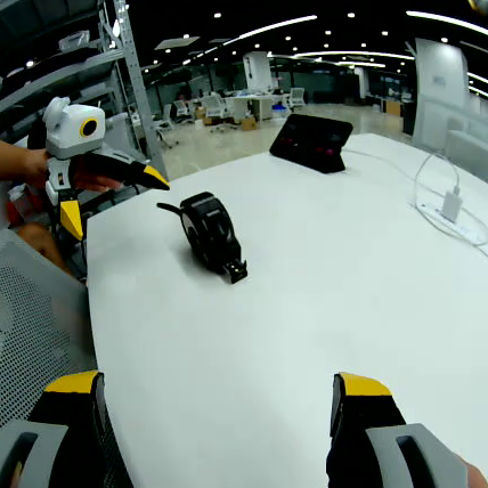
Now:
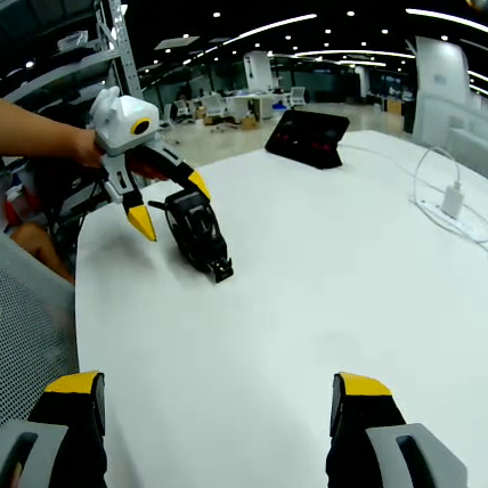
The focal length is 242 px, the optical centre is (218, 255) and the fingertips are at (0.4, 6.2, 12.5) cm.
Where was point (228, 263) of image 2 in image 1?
[243, 265]
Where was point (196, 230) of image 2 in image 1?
[213, 233]
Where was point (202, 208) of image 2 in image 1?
[219, 212]
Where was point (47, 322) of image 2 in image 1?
[58, 322]
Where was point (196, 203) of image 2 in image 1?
[213, 207]
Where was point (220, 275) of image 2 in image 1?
[235, 276]
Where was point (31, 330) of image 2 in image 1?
[44, 331]
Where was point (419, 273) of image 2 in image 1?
[419, 274]
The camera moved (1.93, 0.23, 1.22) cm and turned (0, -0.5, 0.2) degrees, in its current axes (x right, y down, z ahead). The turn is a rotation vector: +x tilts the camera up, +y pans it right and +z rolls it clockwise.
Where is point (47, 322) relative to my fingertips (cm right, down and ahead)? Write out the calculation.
Same point in image 1: (58, 322)
Lens distortion: too large to triangulate
Estimated depth ≈ 25.0 cm
Right of the camera ≈ -22.4 cm
Down from the camera ≈ 8.8 cm
Offset = (right, down, depth) - fingertips = (-22.4, 8.8, 25.0) - (0.4, 6.2, 12.5) = (-22.8, 2.6, 12.5) cm
Between the fingers? no
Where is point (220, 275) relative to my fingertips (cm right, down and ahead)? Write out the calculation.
Same point in image 1: (235, 276)
Lens distortion: small
Without the rotation = (235, 276) rotated by (0, 0.5, -0.2) degrees = (237, 276)
Parallax in x = 237 - 220 = 17 px
Pixels from centre = 237 - 218 = 19 px
Depth = (focal length * move right - pixels from centre * move ahead) / parallax = (242 * 1.93 - 19 * 1.22) / 17 = (467.06 - 23.18) / 17 = 443.88 / 17 = 26.1 cm
Right of the camera = (x - centre x) * depth / focal length = (220 - 218) * 26.1 / 242 = 0.2 cm
Down from the camera = (y - centre y) * depth / focal length = (275 - 255) * 26.1 / 242 = 2.2 cm
Offset = (right, down, depth) - fingertips = (0.2, 2.2, 26.1) - (0.4, 6.2, 12.5) = (-0.2, -4.0, 13.6) cm
Between the fingers? no
